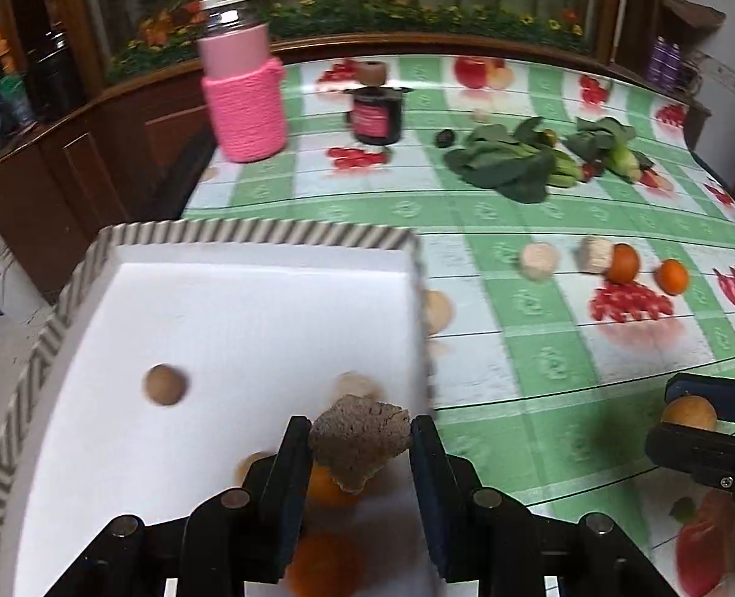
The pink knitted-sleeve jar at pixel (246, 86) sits 12.2 inches from the camera.
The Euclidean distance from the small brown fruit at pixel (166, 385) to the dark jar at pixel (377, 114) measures 12.8 inches.
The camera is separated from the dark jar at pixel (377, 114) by 14.3 inches.
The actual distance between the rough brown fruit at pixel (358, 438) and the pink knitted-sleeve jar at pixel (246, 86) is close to 13.3 inches.
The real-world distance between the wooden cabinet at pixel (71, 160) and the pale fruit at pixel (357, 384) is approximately 52.6 inches.
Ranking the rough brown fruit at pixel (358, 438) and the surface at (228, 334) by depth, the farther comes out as the surface at (228, 334).
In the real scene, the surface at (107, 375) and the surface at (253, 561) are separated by 7.4 inches, point to point.
